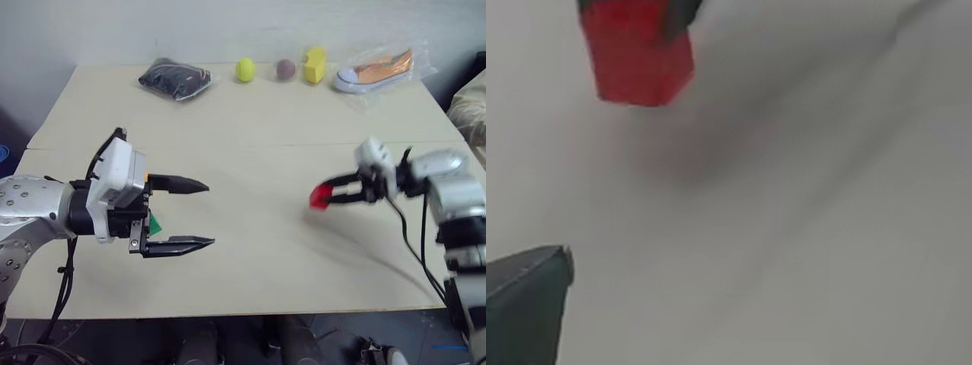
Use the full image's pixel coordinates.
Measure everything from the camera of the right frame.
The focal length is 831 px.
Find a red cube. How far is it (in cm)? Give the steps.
Position in the image: (640, 47)
Edges: (591, 56), (686, 33)
Apparent span = √((686 − 591)² + (56 − 33)²) = 98 px
Actual span ≈ 4.0 cm
Distance from the camera = focal length × actual span ÷ apparent span = 831 × 4.0 ÷ 98 = 33.9 cm
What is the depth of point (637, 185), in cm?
33.9
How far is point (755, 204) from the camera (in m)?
0.332
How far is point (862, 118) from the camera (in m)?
0.363
